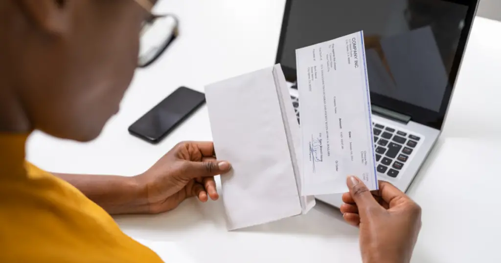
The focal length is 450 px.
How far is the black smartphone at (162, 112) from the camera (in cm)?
90.2
